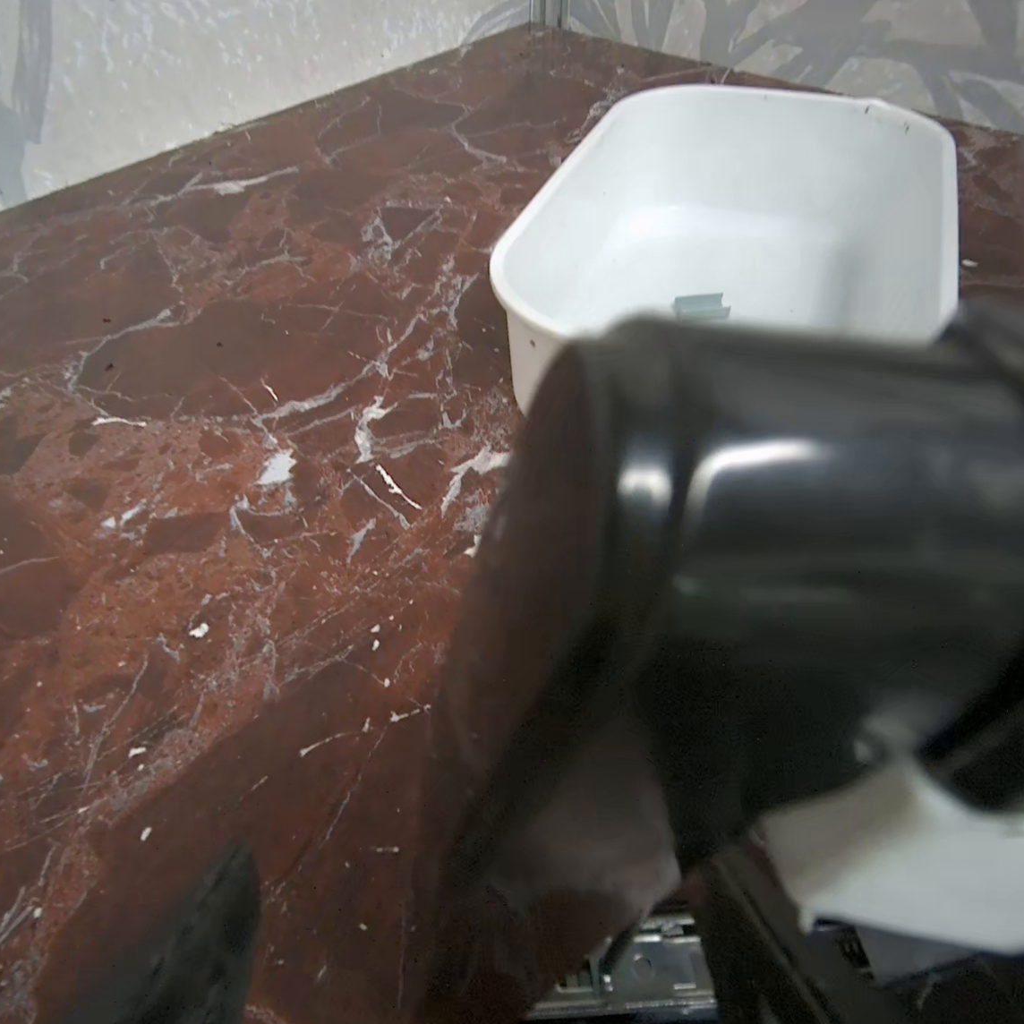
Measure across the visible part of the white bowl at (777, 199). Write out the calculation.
Real span ≈ 19.9 cm
Edges: (490, 267), (955, 186)
Apparent span = √((955 - 490)² + (267 - 186)²) = 472 px
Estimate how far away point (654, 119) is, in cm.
33.9
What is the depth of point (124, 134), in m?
0.502
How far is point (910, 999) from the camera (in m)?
0.107
